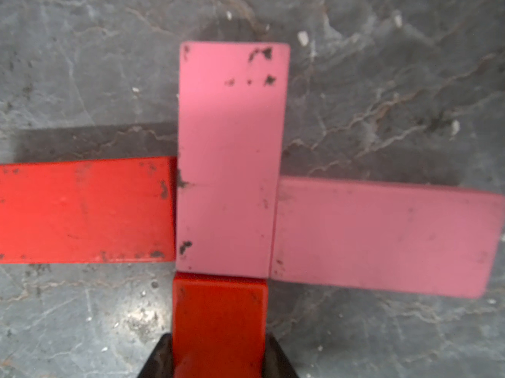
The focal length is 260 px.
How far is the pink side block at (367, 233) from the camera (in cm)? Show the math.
Actual size ~ 6.1 cm
Edge pixels: (275, 225), (497, 245)
Size in pixels = sqrt((497 - 275)**2 + (245 - 225)**2) = 223 px
Depth = focal length * actual size / size in pixels = 260 * 6.1 / 223 = 7.1 cm
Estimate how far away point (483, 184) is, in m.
0.082
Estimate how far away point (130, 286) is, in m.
0.098
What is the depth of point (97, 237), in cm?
8.0
